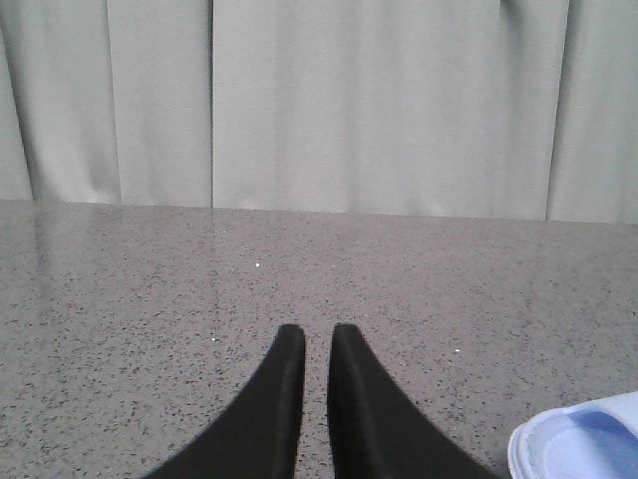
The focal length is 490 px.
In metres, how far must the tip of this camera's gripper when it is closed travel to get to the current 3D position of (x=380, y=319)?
0.264

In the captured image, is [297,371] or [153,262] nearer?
[297,371]

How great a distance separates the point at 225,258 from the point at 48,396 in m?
0.223

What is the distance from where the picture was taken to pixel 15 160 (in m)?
0.644

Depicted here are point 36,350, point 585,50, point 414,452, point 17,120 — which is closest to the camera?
point 414,452

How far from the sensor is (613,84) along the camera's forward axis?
0.589 m

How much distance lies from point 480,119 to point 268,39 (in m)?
0.278

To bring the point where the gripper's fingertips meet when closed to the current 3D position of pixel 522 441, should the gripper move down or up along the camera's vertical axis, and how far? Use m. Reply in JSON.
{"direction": "down", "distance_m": 0.065}

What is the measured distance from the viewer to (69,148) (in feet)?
2.067

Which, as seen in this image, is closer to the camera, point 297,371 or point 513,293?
point 297,371

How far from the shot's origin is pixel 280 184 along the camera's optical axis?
0.636 m

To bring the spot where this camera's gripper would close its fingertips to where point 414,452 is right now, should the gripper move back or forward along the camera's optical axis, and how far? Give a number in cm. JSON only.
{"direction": "back", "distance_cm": 4.9}

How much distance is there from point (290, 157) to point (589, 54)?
14.59 inches

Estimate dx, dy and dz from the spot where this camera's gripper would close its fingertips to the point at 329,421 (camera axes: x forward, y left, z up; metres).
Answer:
(-0.008, -0.003, -0.011)

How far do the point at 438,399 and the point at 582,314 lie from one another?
0.177 m

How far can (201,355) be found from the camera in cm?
32.0

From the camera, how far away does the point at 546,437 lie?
0.224 m

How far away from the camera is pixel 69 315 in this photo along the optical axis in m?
0.368

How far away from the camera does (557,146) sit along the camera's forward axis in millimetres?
616

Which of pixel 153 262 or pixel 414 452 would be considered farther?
pixel 153 262

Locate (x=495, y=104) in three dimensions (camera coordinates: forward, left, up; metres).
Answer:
(0.613, -0.218, 0.143)

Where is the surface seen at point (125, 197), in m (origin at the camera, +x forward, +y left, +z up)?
(0.649, 0.256, 0.029)

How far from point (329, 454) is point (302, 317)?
138 mm

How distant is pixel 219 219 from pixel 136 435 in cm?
37.3

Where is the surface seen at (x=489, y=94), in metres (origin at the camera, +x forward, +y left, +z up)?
(0.609, -0.210, 0.154)

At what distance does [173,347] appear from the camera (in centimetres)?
32.8

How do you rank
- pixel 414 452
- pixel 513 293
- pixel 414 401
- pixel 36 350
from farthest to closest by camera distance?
pixel 513 293, pixel 36 350, pixel 414 401, pixel 414 452
